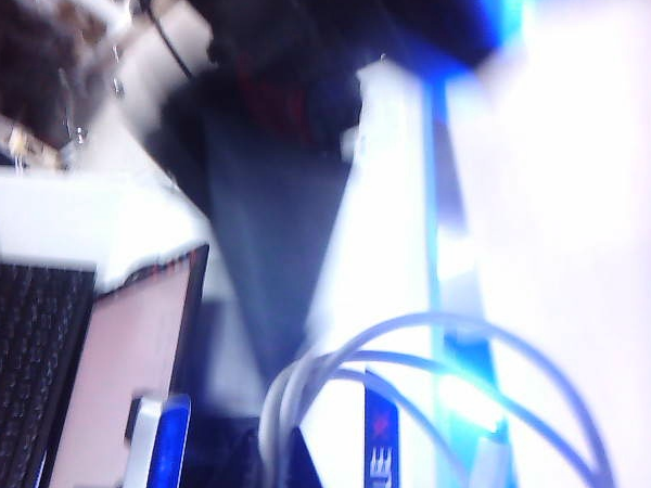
Query: What is the true 3D distance from point <36, 85> to point <587, 131>?
a. 3935 millimeters
b. 8645 millimeters
Result: a
Query: Quick sanity check: point <36, 85> more than 9000 millimeters out from the camera?
a. No
b. Yes
Result: a
Query: Depth to point <591, 225>, please.
a. 184 millimeters
b. 298 millimeters
Result: b
